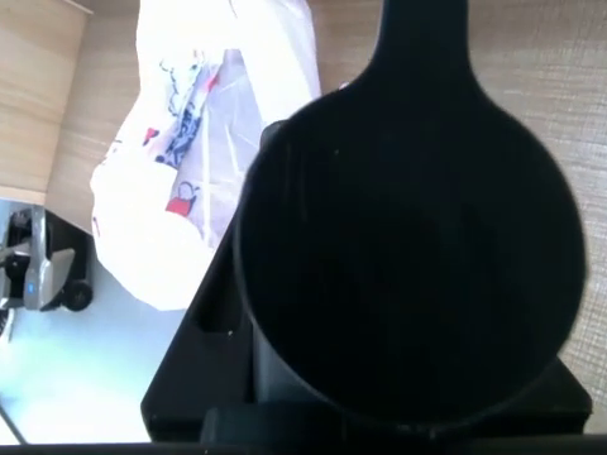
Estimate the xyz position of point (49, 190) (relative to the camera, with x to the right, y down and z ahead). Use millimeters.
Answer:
(-425, -63, 685)

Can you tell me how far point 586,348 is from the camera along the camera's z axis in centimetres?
24.2

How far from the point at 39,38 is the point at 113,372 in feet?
4.85

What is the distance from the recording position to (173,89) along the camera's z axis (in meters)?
0.47

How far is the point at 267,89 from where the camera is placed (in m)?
0.30

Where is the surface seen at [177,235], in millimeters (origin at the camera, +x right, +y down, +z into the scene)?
(-94, 6, 309)

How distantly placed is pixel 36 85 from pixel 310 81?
0.55 metres

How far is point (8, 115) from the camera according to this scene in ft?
2.07

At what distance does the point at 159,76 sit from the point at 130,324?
1461 mm

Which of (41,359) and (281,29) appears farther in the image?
(41,359)

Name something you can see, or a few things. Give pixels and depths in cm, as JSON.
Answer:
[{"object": "bag", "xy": [197, 152], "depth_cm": 45.6}]

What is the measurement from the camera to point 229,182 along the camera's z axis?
1.378 feet

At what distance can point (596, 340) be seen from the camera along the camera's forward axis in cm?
23.9

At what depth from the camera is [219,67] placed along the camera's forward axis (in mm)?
436

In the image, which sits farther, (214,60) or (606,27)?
(214,60)

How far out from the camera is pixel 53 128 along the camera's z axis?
683mm

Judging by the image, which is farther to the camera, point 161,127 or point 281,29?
point 161,127

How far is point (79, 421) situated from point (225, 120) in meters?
1.98
